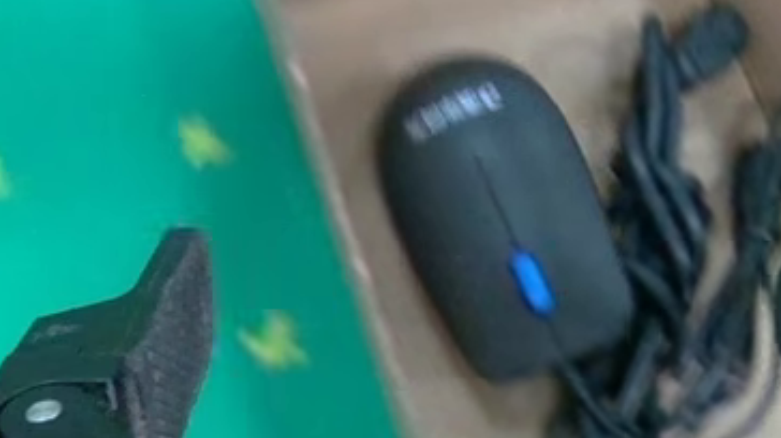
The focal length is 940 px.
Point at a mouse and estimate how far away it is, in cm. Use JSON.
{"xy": [500, 217], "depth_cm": 29.7}
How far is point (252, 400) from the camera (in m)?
0.287
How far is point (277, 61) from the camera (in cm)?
31.8
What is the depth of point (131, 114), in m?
0.304
